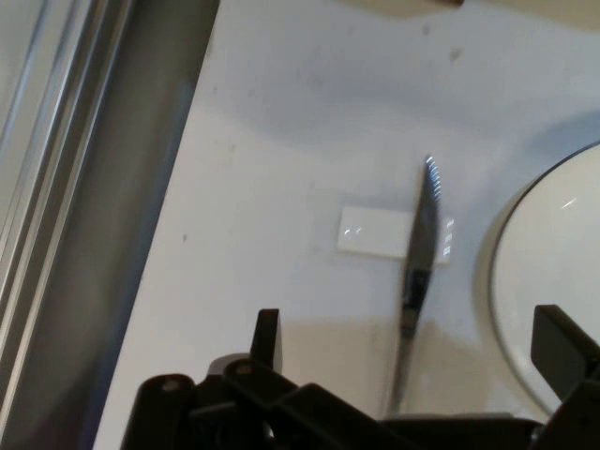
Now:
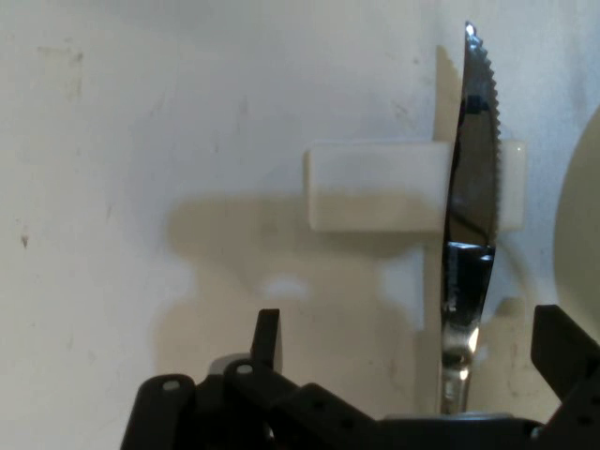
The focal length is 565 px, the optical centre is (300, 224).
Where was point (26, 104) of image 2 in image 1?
[202, 165]
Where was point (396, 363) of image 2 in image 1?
[374, 335]
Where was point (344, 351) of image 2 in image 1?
[346, 323]
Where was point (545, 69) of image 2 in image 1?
[475, 181]
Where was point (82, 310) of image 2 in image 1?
[207, 279]
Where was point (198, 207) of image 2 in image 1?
[279, 231]
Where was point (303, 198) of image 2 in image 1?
[336, 233]
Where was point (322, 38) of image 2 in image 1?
[360, 151]
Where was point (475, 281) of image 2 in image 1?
[421, 289]
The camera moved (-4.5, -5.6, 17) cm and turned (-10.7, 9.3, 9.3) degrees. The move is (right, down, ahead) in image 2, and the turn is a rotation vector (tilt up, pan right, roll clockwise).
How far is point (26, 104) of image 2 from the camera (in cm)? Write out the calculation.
In image 1: (202, 165)
Lens distortion: small
Corrected for the turn = (202, 165) rotated by (10.7, -9.3, -9.3) degrees = (80, 76)
Parallax in x = 80 - 26 = 54 px
Pixels from centre = 80 - 300 = -220 px
Depth = (focal length × move right - pixels from centre × move ahead) / parallax = (565 × (-4.5) - (-220) × 17) / 54 = (-2542.5 - (-3740)) / 54 = 1197.5 / 54 = 22.2 cm
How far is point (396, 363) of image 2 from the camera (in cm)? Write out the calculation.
In image 1: (374, 335)
Lens distortion: small
Corrected for the turn = (374, 335) rotated by (10.7, -9.3, -9.3) degrees = (290, 222)
Parallax in y = 222 - 363 = -141 px
Pixels from centre = 222 - 224 = -2 px
Depth = (focal length × move down - pixels from centre × move ahead) / parallax = (565 × (-5.6) - (-2) × 17) / (-141) = (-3164 - (-34)) / (-141) = -3130 / (-141) = 22.2 cm
